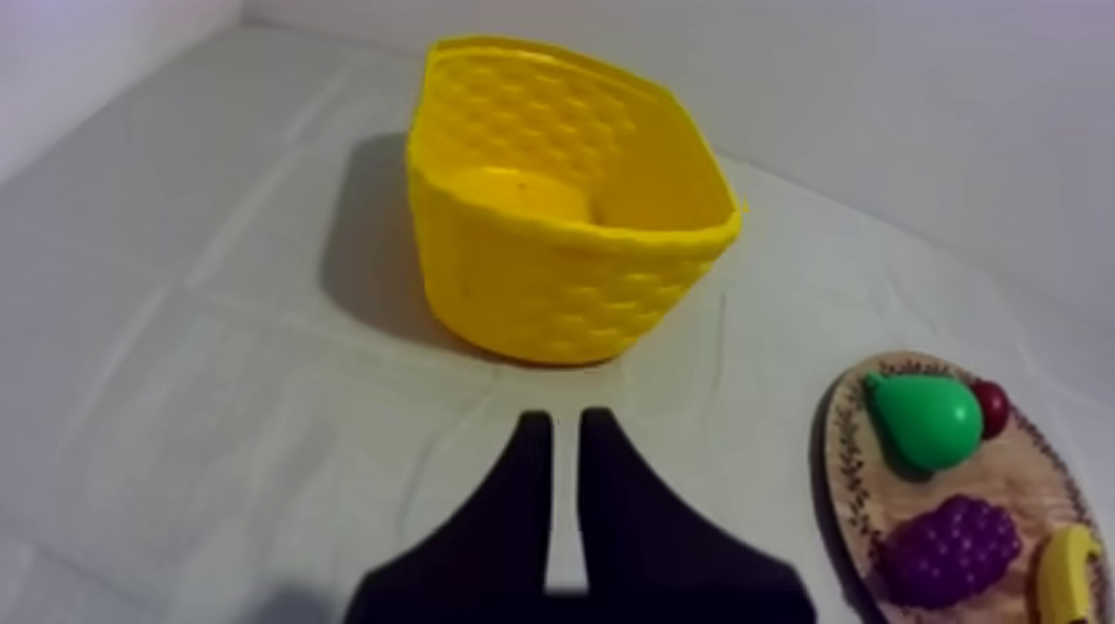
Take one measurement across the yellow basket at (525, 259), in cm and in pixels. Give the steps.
Real size ≈ 17.4 cm
Opposite edges: (409, 173), (726, 247)
Apparent size = √((726 - 409)² + (247 - 173)²) = 326 px
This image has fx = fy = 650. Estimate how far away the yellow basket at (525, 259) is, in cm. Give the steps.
Distance from the camera = focal length × real size / apparent size = 650 × 17.4 / 326 = 34.7 cm
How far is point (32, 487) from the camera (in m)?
0.233
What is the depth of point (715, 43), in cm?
62.7
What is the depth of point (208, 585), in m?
0.236
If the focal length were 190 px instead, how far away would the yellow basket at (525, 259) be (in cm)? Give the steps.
Distance from the camera = focal length × real size / apparent size = 190 × 17.4 / 326 = 10.1 cm
